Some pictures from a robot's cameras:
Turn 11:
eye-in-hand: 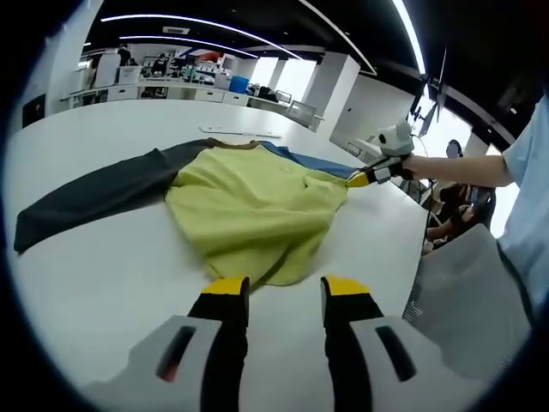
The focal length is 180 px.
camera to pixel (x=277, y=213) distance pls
201mm, roughly.
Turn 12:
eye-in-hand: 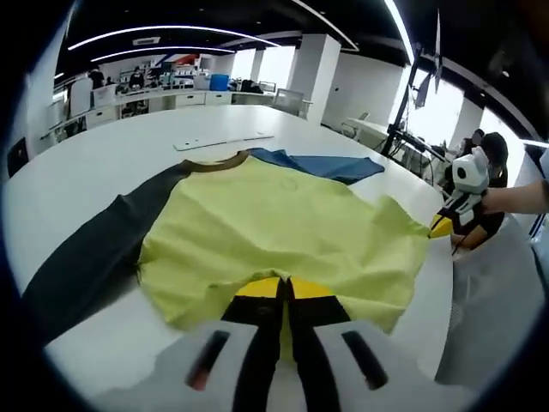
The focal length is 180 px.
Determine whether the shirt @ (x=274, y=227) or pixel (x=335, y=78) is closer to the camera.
The shirt @ (x=274, y=227) is nearer.
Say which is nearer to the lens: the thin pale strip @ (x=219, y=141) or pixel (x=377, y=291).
It's pixel (x=377, y=291).
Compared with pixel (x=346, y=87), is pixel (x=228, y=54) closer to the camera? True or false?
false
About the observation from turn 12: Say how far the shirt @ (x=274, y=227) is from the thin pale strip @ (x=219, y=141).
Just about 316mm.
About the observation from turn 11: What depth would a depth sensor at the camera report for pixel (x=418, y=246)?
Roughly 334mm.
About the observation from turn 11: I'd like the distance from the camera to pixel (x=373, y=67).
I'd estimate 3258mm.
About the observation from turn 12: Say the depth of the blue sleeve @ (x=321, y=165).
About 405mm.
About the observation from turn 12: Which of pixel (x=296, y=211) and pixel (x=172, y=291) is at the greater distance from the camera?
Pixel (x=296, y=211), by depth.
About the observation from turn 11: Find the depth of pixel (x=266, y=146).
The depth is 448mm.
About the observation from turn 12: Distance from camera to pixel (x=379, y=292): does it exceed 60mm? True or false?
true
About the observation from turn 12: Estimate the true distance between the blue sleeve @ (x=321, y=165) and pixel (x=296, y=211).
202mm or so.
